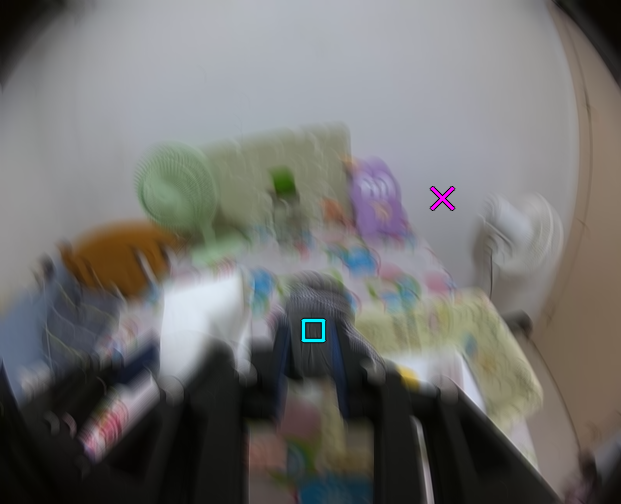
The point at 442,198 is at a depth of sixty-five centimetres.
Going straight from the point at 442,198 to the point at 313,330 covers seventy-three centimetres.
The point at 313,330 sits eleven centimetres from the camera.
